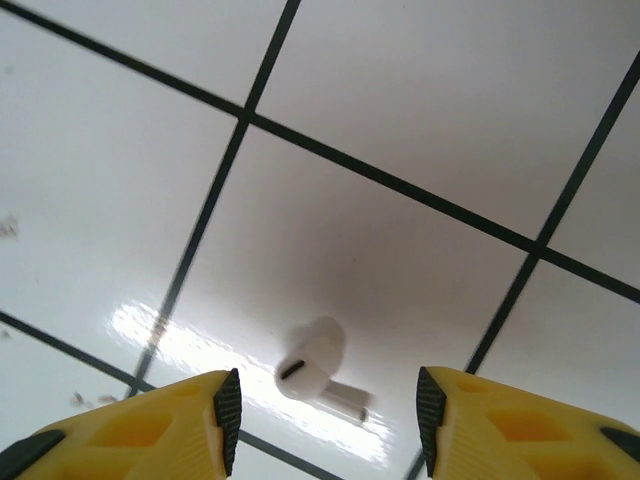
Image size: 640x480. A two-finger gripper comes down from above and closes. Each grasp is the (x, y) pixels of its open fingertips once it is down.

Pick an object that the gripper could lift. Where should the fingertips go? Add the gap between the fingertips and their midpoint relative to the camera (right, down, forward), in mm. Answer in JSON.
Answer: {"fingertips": [[277, 416], [328, 331]], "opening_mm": 35, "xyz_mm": [-6, 43, 130]}

